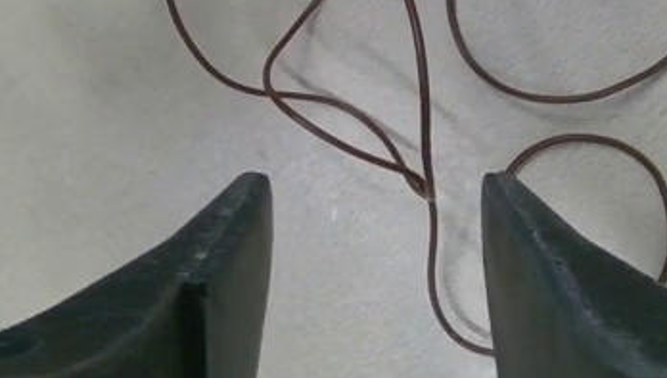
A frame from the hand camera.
Measured in 3D, the distance from pixel (342, 371) to pixel (39, 300) is 10.7 cm.
Looking through the camera, pixel (301, 294) is about 23.8 cm away.
Pixel (265, 123) lies at a distance from pixel (284, 371) of about 7.0 cm.
Along the camera's viewing axis, pixel (265, 123) is 23.7 cm out.
